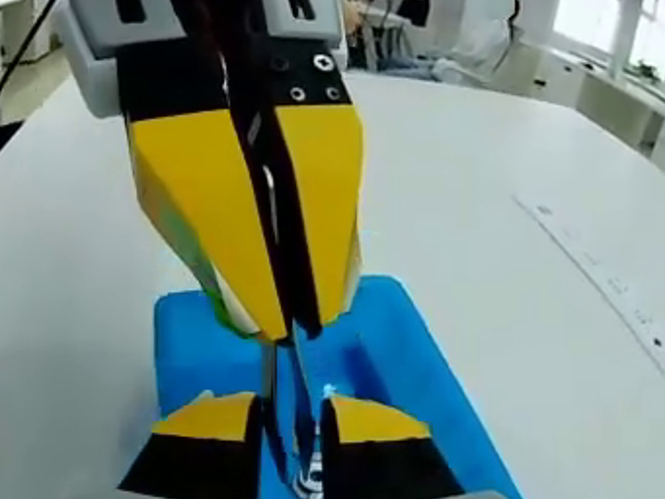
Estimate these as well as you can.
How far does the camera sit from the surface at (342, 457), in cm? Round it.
That's 8 cm.
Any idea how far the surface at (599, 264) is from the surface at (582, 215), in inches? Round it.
Roughly 4 in in a straight line.
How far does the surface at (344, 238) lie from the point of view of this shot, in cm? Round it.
Maybe 8 cm.
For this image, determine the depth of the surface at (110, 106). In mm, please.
Estimated at 82 mm.
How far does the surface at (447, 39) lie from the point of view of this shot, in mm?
Estimated at 4017 mm.
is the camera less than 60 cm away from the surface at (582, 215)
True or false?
true
